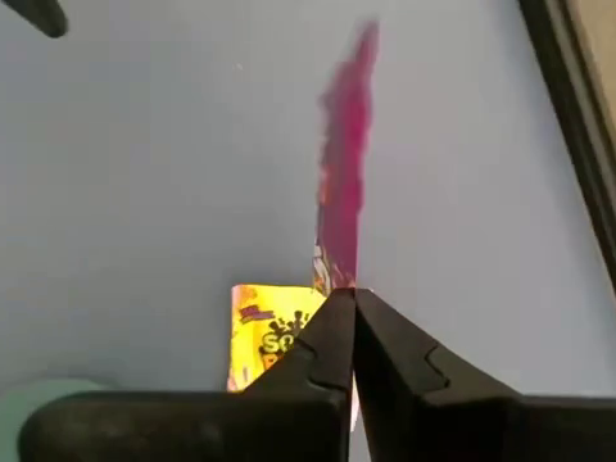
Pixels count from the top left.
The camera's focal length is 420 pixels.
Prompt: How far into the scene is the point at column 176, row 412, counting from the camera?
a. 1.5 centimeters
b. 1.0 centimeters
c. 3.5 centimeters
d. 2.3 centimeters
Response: c. 3.5 centimeters

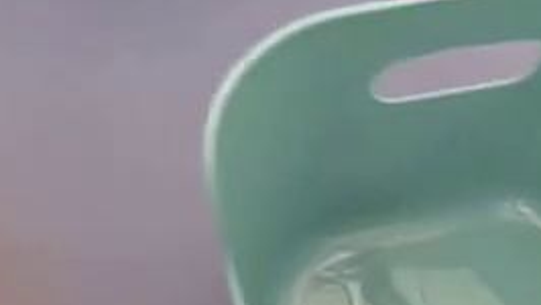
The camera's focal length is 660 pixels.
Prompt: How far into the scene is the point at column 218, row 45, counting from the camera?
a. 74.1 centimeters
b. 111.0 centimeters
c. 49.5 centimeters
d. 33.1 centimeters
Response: d. 33.1 centimeters

